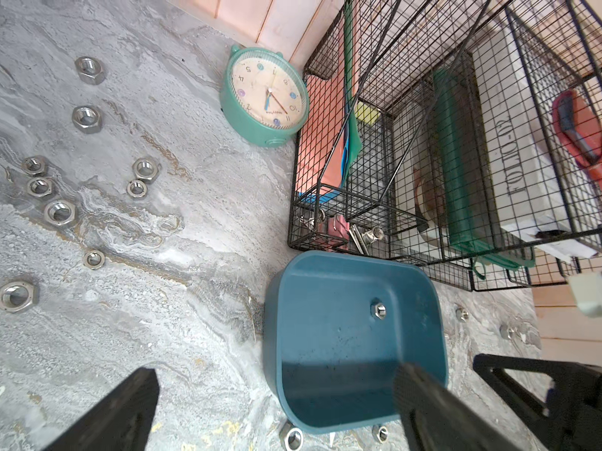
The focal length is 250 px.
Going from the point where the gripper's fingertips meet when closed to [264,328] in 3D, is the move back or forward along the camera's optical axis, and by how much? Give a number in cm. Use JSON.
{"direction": "forward", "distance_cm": 19.0}

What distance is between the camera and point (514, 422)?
0.478 m

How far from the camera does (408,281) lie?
368 millimetres

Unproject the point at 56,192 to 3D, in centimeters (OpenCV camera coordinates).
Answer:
(-23.8, -3.0, 22.3)

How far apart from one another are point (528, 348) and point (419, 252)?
1.132 ft

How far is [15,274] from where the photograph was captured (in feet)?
0.638

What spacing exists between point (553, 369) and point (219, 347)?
0.964 feet

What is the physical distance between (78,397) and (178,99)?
31.3 centimetres

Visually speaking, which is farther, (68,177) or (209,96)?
(209,96)

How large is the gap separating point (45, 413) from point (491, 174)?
49.3 cm

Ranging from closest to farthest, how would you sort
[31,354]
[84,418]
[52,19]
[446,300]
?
[84,418], [31,354], [52,19], [446,300]

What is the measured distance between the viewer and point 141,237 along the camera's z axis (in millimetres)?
251

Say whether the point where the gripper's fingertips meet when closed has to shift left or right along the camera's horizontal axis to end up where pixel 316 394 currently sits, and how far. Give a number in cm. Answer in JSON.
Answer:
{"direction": "right", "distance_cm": 2.7}

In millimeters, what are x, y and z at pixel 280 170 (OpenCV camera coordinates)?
(-31, -74, 361)

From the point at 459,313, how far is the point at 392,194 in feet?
0.753

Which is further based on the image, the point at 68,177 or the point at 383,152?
the point at 383,152

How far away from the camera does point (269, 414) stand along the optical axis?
0.272 metres

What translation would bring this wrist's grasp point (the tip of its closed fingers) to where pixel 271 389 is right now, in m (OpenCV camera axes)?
(-0.023, 0.110, 0.167)

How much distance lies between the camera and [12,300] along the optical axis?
189 mm

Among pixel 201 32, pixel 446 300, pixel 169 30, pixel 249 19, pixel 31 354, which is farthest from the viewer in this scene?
pixel 446 300

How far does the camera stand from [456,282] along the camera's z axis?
49.0 centimetres

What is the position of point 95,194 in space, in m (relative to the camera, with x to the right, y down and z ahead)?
(-0.211, -0.030, 0.240)

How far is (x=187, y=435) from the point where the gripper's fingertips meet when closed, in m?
0.216

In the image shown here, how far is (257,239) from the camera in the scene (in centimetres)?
31.7

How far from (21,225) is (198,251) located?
15.6 centimetres

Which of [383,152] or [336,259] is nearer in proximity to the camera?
[336,259]

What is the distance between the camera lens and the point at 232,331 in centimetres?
27.4
